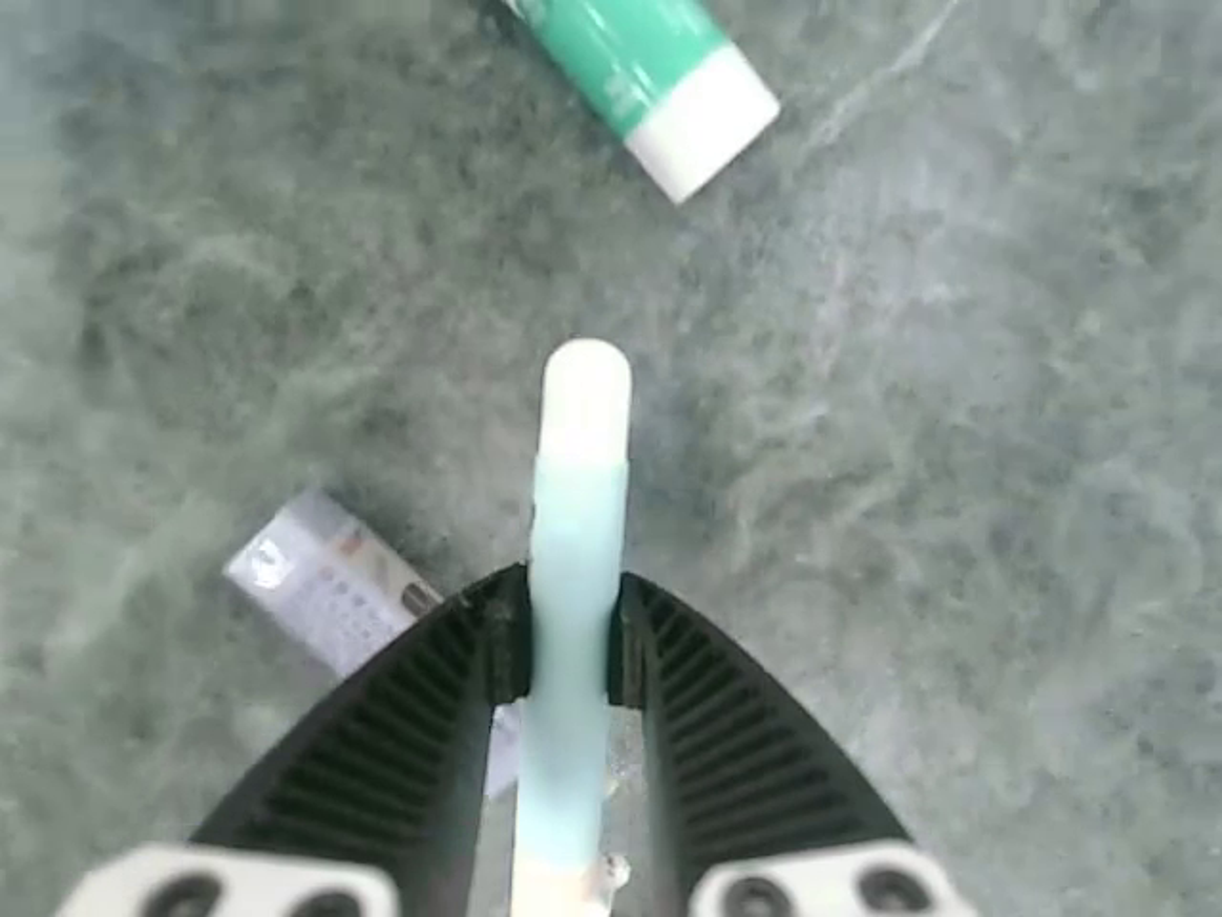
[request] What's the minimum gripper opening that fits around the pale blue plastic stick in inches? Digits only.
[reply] 0.4
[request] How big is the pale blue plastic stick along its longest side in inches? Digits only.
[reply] 3.3
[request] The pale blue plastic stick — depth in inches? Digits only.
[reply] 4.9
